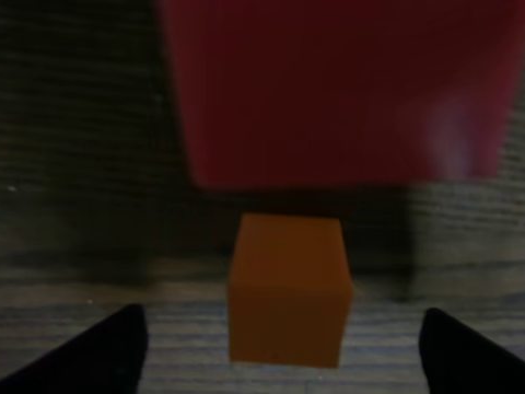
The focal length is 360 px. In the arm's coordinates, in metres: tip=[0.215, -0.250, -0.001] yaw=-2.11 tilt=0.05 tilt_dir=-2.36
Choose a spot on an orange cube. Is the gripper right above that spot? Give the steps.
Orange cube: pixel (289, 290)
Going straight down, the gripper lands at: (280, 295)
Offset right in the picture ~ 0.002 m
Offset up in the picture ~ 0.027 m
Picture right, in the arm's axes = (cos(yaw), sin(yaw)) = (cos(-2.11), sin(-2.11)) = (-0.513, -0.858)
Picture up, in the arm's axes = (-sin(yaw), cos(yaw)) = (0.858, -0.513)
Move = offset right * picture right + offset up * picture up = 0.002 * (-0.513, -0.858) + 0.027 * (0.858, -0.513) = (0.022, -0.016) m
Goal = tip + move = (0.215, -0.250) + (0.022, -0.016) = (0.237, -0.266) m
Length of the move = sqrt(0.022**2 + (-0.016)**2) = 0.027 m
Lined up (within 0.02 m)? 0.027 >= 0.02, so no
